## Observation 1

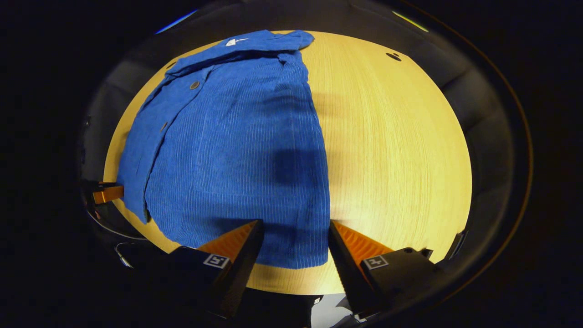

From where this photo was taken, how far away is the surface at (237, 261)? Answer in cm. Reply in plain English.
The surface at (237, 261) appears at a camera distance of 7.3 cm.
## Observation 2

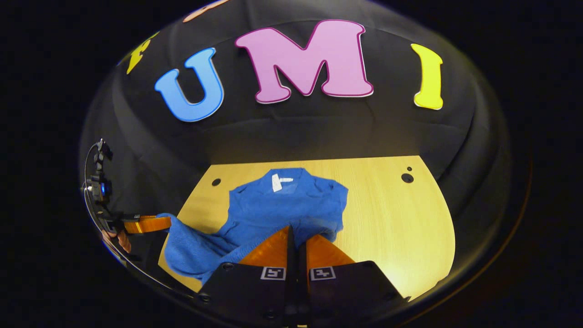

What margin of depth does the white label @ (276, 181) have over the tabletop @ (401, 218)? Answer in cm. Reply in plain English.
With the tabletop @ (401, 218) set to zero depth, the white label @ (276, 181) sits at 24.9 cm.
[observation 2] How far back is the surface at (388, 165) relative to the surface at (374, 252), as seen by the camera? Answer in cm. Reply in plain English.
The range offset of the surface at (388, 165) beyond the surface at (374, 252) is 24.6 cm.
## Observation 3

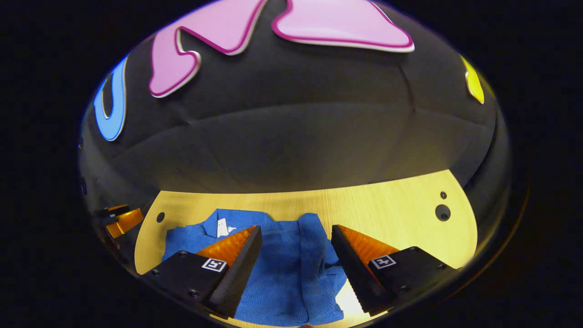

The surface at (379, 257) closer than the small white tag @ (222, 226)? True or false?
true
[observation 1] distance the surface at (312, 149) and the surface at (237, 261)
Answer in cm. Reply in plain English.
The distance from the surface at (312, 149) to the surface at (237, 261) is 13.1 cm.
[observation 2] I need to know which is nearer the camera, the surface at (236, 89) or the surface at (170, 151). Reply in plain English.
Out of the surface at (236, 89) and the surface at (170, 151), closest to the camera is the surface at (236, 89).
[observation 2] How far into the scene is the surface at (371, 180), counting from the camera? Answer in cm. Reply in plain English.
The surface at (371, 180) has a depth from the camera of 49.0 cm.
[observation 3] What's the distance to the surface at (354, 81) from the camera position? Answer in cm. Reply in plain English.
The surface at (354, 81) lies at roughly 13.0 cm from the camera.
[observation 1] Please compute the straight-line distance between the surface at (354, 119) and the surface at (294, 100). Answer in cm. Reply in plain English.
The estimated distance from the surface at (294, 100) to the surface at (354, 119) is 8.0 cm.
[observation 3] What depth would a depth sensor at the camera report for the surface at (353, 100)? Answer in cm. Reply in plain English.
In camera coordinates, the surface at (353, 100) has a depth of 15.2 cm.
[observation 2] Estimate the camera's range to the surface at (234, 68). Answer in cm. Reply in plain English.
As far as I can tell, the surface at (234, 68) is 31.3 cm from the camera.
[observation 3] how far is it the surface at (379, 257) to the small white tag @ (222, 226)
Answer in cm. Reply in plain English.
A straight line from the surface at (379, 257) to the small white tag @ (222, 226) would be 33.9 cm long.
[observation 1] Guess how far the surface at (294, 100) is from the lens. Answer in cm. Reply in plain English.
Looking through the camera, the surface at (294, 100) is about 16.1 cm away.
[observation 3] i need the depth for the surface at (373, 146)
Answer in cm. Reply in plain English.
The surface at (373, 146) has a depth from the camera of 21.6 cm.
